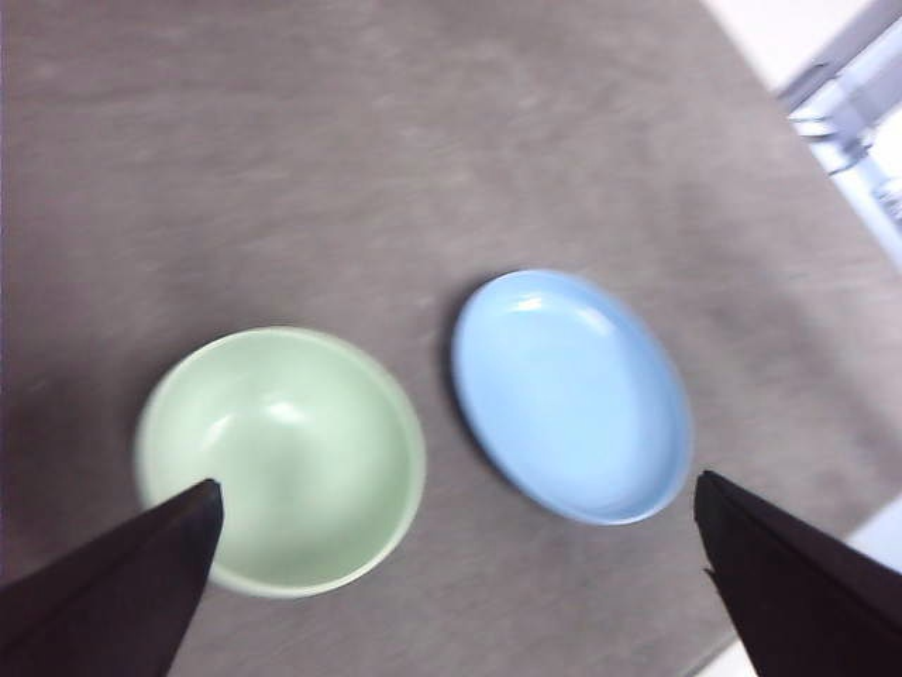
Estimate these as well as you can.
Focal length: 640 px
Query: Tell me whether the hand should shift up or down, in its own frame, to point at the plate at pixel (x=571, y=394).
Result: down
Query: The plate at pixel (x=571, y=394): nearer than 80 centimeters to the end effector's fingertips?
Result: yes
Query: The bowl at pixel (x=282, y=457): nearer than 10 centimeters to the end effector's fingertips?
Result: no
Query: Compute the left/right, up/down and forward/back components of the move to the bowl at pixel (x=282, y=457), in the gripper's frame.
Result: left 10.3 centimeters, then down 12.0 centimeters, then forward 21.3 centimeters
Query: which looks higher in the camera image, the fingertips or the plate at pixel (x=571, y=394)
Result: the plate at pixel (x=571, y=394)
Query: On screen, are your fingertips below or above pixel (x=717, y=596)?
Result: above
